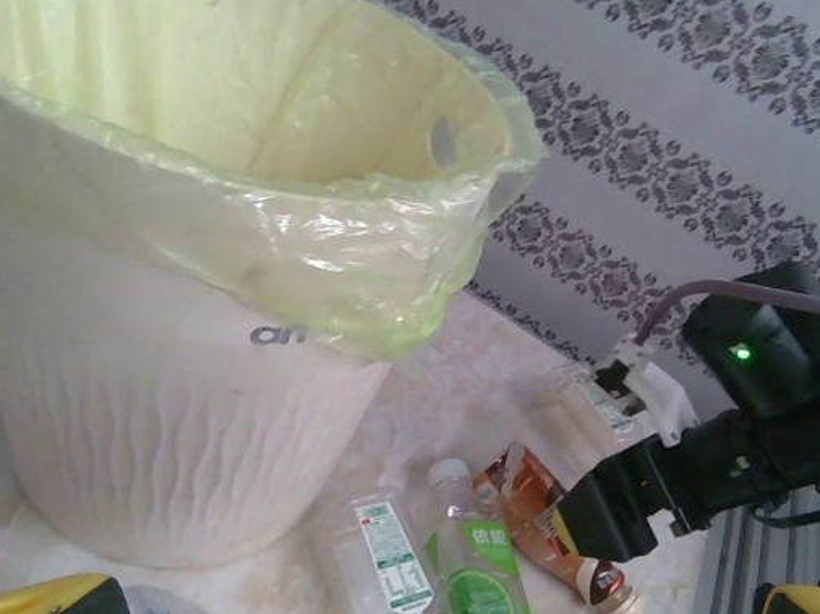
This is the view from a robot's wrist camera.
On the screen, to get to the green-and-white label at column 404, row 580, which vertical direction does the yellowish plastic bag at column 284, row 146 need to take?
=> Down.
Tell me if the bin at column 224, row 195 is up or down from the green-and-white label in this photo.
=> Up.
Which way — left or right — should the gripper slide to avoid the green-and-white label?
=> Right.
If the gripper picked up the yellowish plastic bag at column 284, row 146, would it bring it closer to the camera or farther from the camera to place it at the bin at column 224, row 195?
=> Closer.
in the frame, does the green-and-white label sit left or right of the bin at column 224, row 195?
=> Right.
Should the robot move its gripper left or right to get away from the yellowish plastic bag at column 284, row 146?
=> Right.
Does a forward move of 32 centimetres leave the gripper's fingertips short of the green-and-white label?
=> No.
